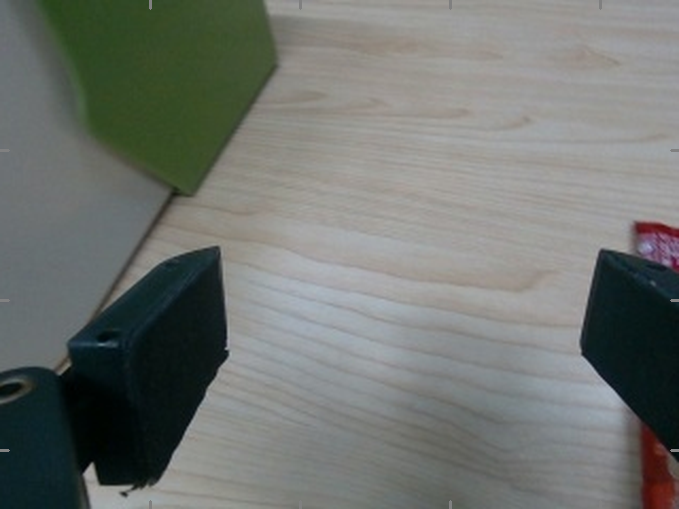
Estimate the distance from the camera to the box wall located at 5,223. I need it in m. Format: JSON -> {"value_m": 0.151}
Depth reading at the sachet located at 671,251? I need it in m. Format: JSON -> {"value_m": 0.176}
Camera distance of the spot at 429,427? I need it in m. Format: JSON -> {"value_m": 0.155}
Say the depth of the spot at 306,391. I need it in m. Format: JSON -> {"value_m": 0.168}
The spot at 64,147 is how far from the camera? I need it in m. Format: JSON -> {"value_m": 0.165}
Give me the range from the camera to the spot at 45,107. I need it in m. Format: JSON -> {"value_m": 0.155}
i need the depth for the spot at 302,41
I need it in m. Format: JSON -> {"value_m": 0.312}
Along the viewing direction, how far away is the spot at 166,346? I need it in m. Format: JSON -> {"value_m": 0.072}
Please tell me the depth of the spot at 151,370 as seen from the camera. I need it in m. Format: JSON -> {"value_m": 0.068}
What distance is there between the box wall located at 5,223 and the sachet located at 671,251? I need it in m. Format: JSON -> {"value_m": 0.240}
